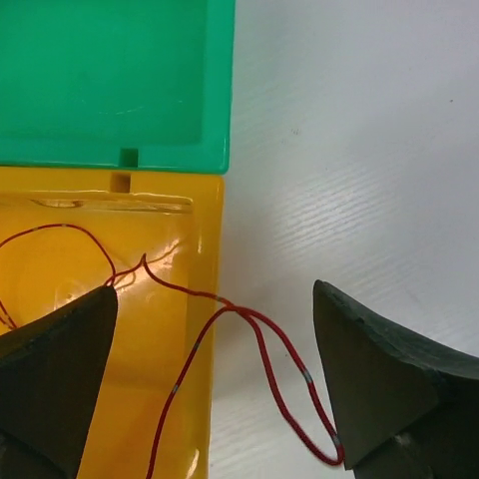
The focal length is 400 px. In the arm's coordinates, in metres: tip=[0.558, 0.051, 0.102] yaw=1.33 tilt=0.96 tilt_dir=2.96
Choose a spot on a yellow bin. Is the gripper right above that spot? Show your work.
Yellow bin: pixel (206, 230)
Spot straight below the gripper: (213, 293)
Offset right in the image ~ 0.000 m
Offset up in the image ~ 0.022 m
Image right, in the arm's axes = (cos(yaw), sin(yaw)) = (cos(1.33), sin(1.33)) = (0.238, 0.971)
Image up, in the arm's axes = (-sin(yaw), cos(yaw)) = (-0.971, 0.238)
Move = offset right * image right + offset up * image up = 0.000 * (0.238, 0.971) + 0.022 * (-0.971, 0.238) = (-0.021, 0.005) m
New position = tip + move = (0.558, 0.051) + (-0.021, 0.005) = (0.537, 0.056) m
Distance to move = sqrt((-0.021)**2 + 0.005**2) = 0.022 m
Lined up (within 0.02 m)? 0.022 >= 0.02, so no
